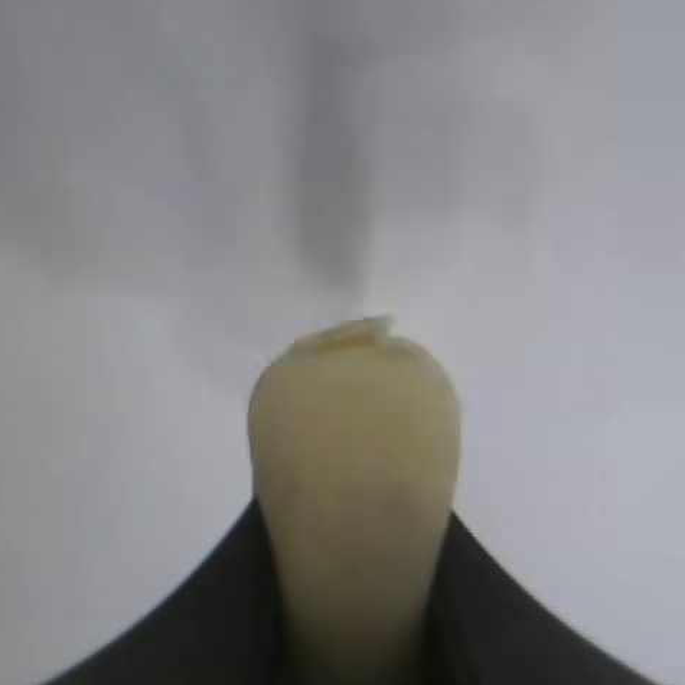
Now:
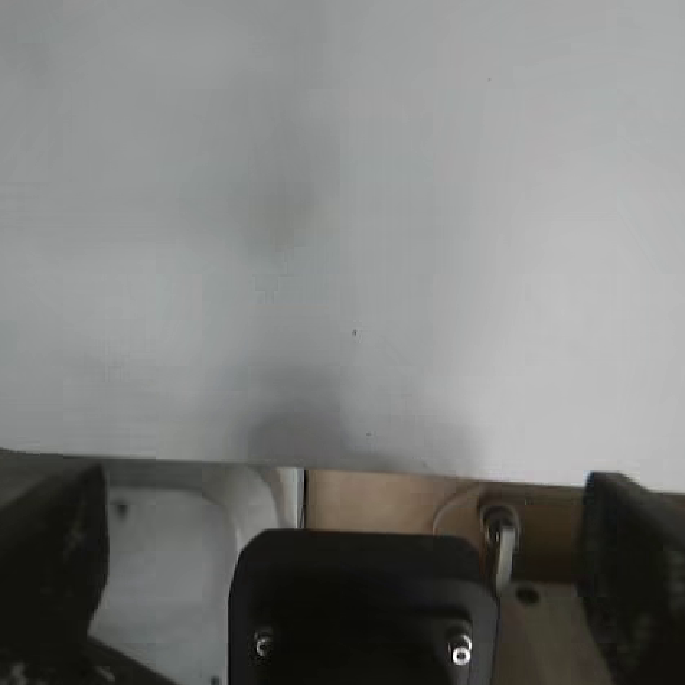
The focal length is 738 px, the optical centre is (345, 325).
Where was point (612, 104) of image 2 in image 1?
out of view
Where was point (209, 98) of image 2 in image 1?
out of view
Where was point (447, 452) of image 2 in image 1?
out of view
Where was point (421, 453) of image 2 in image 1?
out of view
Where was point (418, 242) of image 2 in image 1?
out of view
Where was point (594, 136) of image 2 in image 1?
out of view
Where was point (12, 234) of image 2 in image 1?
out of view
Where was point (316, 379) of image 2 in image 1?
out of view
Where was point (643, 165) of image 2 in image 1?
out of view
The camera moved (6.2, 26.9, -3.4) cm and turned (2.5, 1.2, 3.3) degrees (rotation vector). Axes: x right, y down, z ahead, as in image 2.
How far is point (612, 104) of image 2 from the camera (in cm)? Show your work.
Same point in image 1: out of view, so can't triangulate
Depth by eye ≈ 27.9 cm
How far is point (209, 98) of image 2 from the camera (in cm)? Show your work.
Same point in image 1: out of view, so can't triangulate
Depth by eye ≈ 28.1 cm
